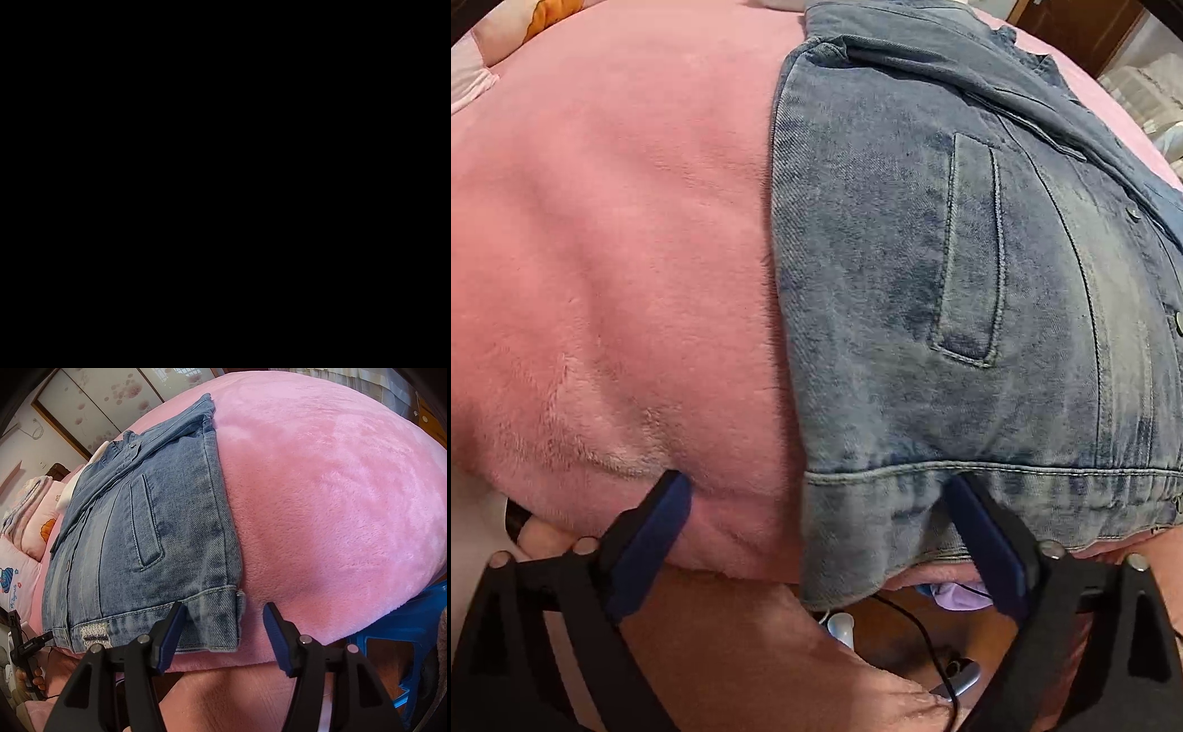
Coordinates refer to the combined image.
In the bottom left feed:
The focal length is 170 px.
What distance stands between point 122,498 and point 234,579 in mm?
188

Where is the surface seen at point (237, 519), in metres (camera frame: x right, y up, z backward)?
(0.010, 0.028, -0.114)

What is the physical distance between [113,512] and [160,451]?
11.6cm

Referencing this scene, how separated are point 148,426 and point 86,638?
25.07 inches

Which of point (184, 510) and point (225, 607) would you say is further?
point (184, 510)

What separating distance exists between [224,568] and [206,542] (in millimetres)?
23

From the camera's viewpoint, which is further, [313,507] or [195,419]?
[195,419]

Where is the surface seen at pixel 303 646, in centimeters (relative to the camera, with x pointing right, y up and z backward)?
(3.7, -4.0, -6.6)

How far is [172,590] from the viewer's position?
11.8cm

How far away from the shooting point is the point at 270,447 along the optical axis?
0.415 feet

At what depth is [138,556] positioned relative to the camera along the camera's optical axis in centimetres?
13.6

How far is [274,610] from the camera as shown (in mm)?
93

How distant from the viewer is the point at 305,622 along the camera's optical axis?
3.44 inches

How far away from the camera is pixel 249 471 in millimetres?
124

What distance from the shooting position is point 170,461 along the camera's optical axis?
0.569ft

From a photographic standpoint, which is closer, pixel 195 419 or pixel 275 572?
pixel 275 572

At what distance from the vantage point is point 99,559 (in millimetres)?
160
